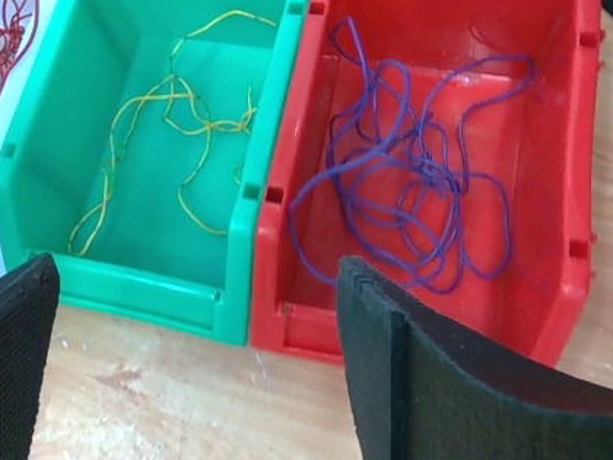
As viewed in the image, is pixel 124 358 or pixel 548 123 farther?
pixel 124 358

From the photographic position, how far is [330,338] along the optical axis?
0.894 feet

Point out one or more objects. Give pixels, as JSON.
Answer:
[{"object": "yellow cable", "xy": [172, 100]}, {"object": "purple cable", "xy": [406, 165]}]

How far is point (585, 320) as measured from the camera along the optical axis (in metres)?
0.310

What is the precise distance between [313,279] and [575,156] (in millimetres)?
129

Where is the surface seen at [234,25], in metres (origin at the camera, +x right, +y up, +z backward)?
(-0.040, 0.114, -0.340)

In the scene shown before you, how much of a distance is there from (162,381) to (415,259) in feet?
0.455

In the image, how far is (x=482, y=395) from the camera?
2.89 inches

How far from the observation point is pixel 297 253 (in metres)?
0.293

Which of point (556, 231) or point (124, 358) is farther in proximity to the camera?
point (124, 358)

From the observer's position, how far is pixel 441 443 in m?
0.084

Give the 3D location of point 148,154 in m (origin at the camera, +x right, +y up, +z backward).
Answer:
(-0.089, 0.043, -0.343)

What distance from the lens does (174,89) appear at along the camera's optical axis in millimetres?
353

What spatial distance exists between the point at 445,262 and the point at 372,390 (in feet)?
0.683

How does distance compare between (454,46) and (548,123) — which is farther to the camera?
(454,46)

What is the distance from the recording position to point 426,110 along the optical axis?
339 mm

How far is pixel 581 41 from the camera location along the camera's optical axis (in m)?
0.269

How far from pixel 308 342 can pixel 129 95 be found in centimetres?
18.0
